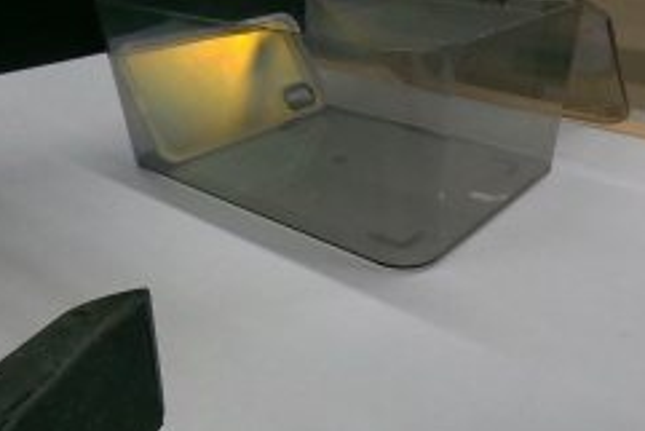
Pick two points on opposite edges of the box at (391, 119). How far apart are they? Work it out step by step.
Real size ≈ 25.2 cm
Endpoints: (123, 111), (557, 124)
Size in pixels = √((557 - 123)² + (124 - 111)²) = 434 px
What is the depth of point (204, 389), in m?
0.206
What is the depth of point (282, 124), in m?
0.267
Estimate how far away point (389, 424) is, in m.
0.193
